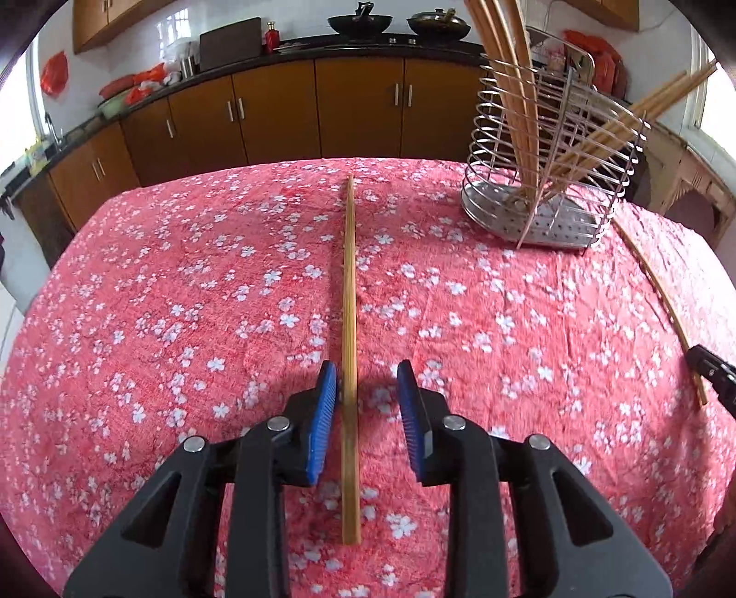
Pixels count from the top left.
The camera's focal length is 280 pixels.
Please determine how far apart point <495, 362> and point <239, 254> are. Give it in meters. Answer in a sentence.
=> The distance is about 0.176 metres.
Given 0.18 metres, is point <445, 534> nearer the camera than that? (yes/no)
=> yes
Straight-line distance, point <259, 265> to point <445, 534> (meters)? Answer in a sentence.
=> It comes to 0.181 metres.
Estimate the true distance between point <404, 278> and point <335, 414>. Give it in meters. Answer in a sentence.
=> I get 0.089 metres.
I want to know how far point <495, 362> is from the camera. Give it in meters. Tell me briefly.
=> 0.131 metres.
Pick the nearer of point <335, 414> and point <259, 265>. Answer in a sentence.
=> That's point <335, 414>.
